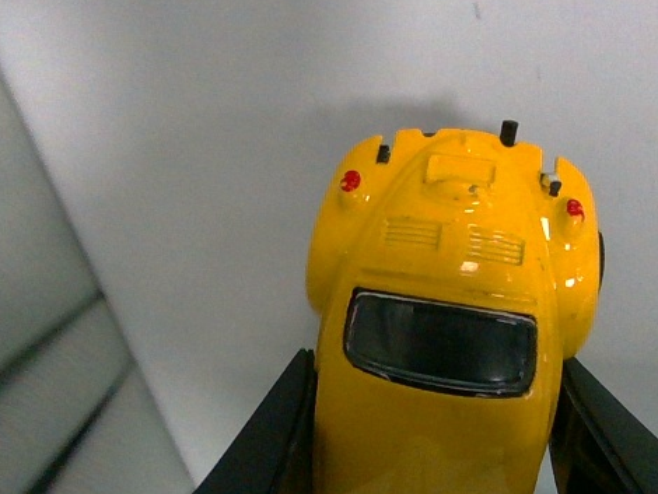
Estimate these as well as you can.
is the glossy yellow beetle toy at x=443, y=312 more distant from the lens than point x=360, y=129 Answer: no
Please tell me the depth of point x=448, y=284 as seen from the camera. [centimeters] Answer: 7.4
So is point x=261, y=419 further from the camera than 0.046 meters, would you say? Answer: yes
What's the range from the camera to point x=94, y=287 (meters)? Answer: 0.168
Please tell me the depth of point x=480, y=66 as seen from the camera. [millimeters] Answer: 107
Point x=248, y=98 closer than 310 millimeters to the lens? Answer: yes
